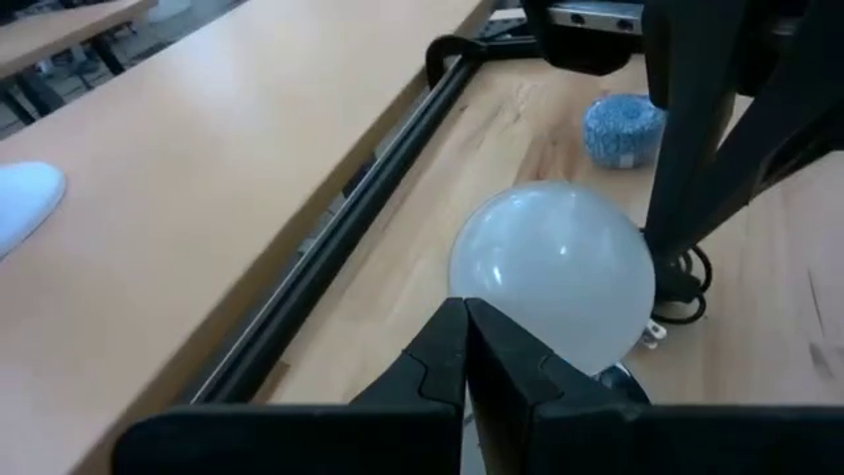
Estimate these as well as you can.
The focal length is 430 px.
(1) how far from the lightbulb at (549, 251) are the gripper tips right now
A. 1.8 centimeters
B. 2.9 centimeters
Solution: B
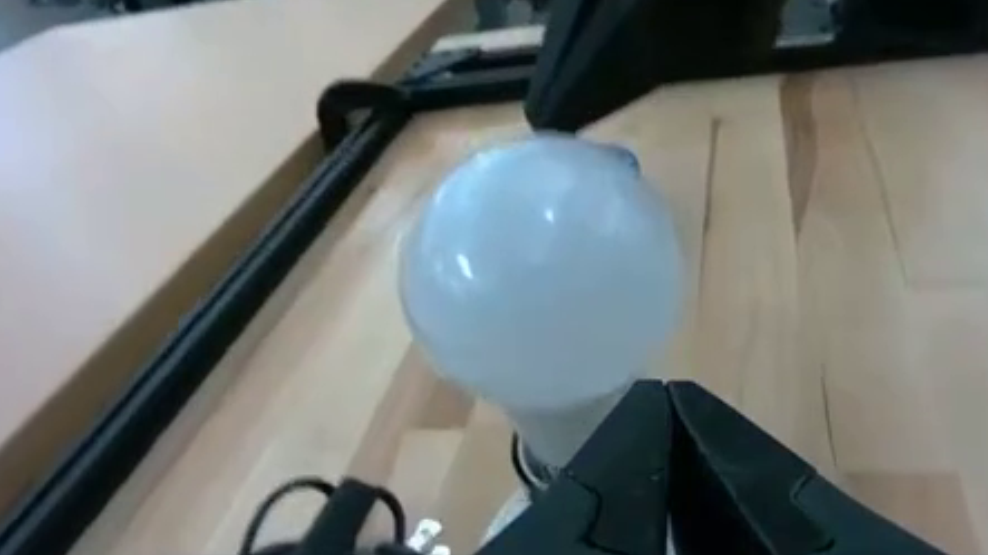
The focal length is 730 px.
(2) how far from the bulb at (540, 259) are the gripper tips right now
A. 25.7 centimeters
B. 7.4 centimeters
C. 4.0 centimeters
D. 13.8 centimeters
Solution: C
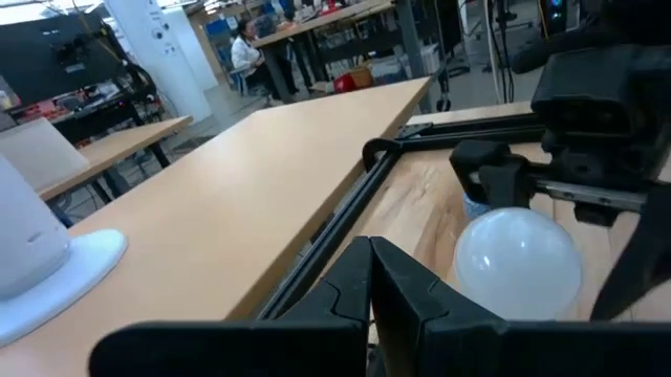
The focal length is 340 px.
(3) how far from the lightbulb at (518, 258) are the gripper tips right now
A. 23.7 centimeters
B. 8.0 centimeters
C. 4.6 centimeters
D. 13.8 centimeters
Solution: B
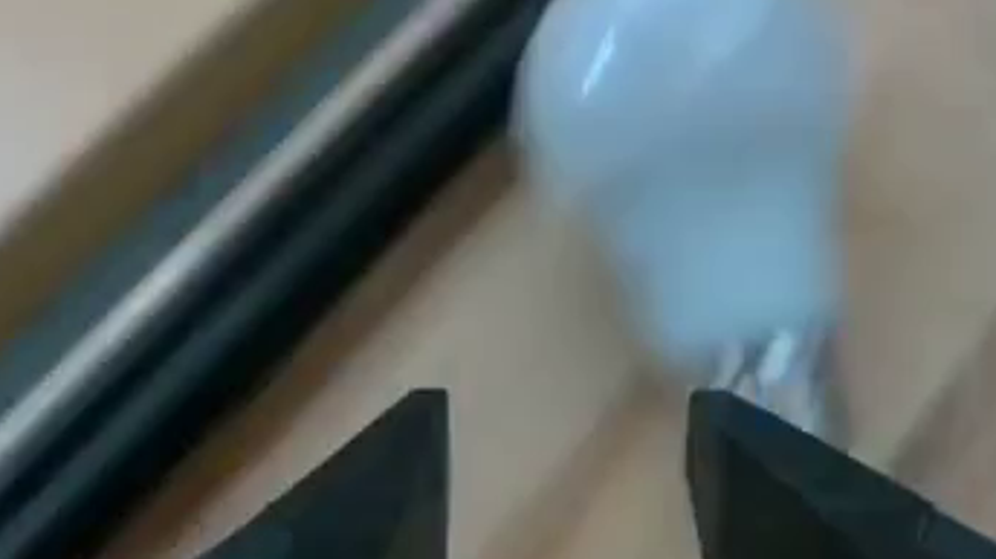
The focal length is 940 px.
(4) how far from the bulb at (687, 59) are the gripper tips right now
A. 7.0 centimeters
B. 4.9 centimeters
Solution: A
